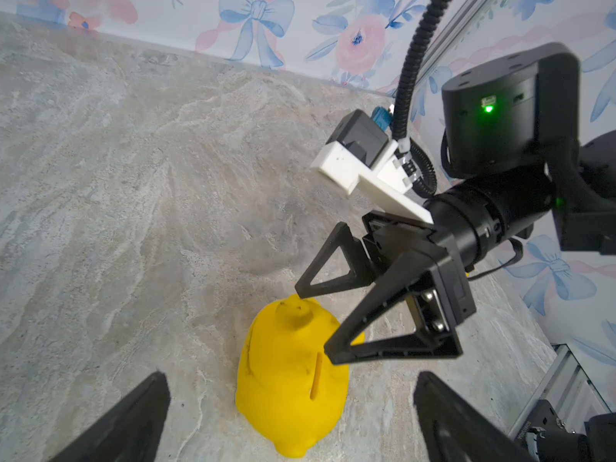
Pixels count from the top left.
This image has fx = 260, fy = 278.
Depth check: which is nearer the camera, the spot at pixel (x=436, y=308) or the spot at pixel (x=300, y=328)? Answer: The spot at pixel (x=436, y=308) is in front.
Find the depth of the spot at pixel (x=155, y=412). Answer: Its depth is about 8.1 centimeters.
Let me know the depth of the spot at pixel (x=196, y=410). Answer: It's 22.7 centimeters away.
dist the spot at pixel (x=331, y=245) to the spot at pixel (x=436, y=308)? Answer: It comes to 11.8 centimeters.
